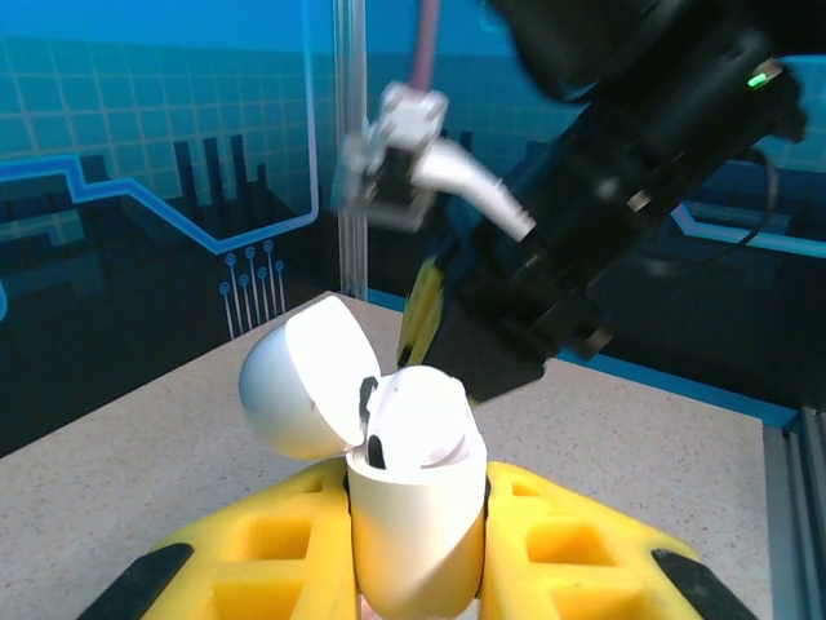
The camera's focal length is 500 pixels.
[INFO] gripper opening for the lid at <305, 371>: 24 mm
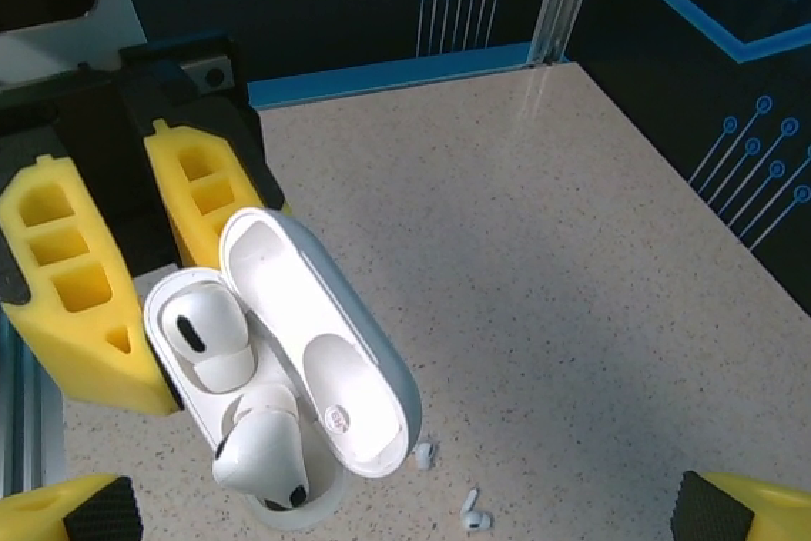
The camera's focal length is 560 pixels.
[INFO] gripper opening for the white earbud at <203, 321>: 15 mm
